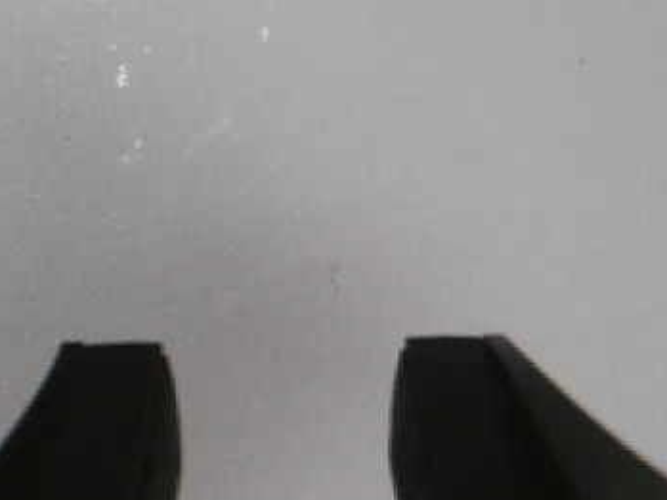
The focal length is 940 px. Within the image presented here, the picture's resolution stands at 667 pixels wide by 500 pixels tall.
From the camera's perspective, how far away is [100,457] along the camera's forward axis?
0.09m

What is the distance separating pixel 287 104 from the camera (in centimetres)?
28.3

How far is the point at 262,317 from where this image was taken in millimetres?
267

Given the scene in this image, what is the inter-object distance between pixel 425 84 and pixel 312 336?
3.40 inches

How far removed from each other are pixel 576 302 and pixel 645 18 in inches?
3.88

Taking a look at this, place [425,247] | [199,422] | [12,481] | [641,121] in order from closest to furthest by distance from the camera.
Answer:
[12,481], [199,422], [425,247], [641,121]

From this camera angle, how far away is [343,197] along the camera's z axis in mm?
279

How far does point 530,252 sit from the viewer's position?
283 millimetres

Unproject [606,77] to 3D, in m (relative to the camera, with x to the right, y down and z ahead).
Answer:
(0.086, -0.055, 0.301)

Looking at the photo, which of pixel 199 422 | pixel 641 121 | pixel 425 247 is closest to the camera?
pixel 199 422

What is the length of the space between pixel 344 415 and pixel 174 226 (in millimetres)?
71

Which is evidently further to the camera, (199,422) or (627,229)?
(627,229)

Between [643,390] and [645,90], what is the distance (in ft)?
0.30

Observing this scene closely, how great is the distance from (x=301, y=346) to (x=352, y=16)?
105mm

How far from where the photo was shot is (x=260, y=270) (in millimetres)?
270

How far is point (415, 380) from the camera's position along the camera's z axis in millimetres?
106

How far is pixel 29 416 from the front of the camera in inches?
3.77

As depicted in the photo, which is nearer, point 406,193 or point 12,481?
point 12,481

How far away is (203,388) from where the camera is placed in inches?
10.24

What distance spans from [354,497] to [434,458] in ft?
0.56

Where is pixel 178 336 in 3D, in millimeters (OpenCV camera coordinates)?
(-43, 24, 262)

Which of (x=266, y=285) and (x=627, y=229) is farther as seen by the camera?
(x=627, y=229)

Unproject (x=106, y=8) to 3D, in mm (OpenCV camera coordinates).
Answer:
(-70, -75, 282)
